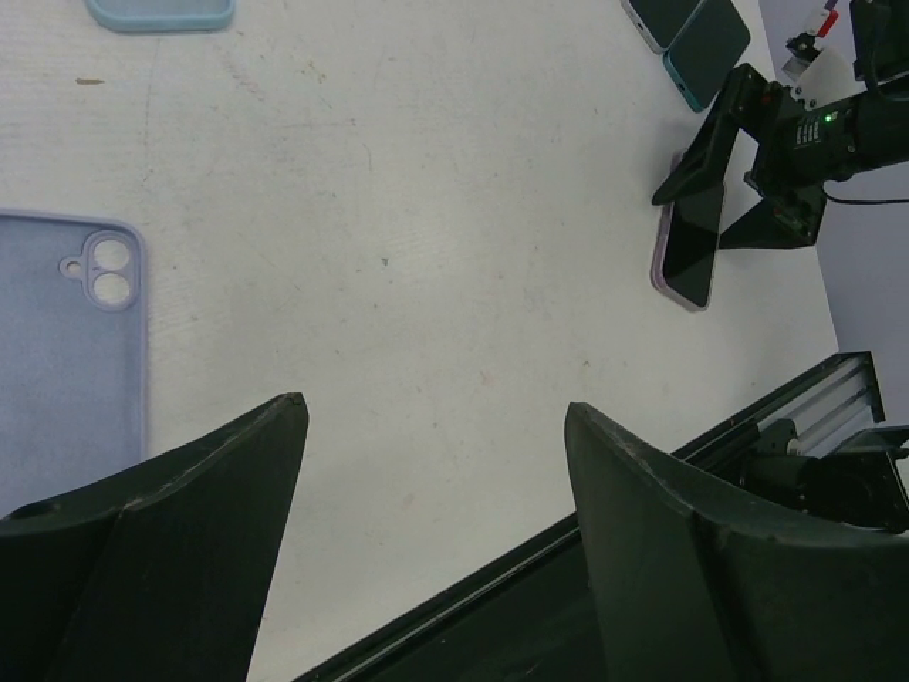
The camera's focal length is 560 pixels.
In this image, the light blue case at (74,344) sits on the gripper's left.
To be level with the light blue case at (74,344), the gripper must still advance 9 centimetres.
